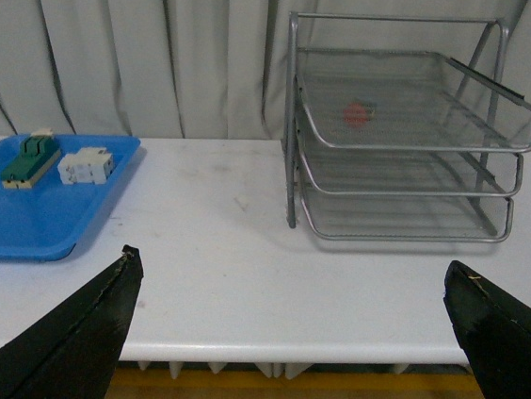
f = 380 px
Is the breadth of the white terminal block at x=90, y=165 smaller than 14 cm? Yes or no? Yes
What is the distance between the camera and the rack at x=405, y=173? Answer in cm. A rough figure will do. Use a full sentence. Measured from the camera, the rack at x=405, y=173 is 65 cm away.
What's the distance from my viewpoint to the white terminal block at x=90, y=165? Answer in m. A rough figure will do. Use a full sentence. Relative to the camera, the white terminal block at x=90, y=165 sits at a depth of 0.59 m.
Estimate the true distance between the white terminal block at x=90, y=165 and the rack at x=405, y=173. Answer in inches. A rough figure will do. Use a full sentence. The real-world distance between the white terminal block at x=90, y=165 and the rack at x=405, y=173 is approximately 21 in.
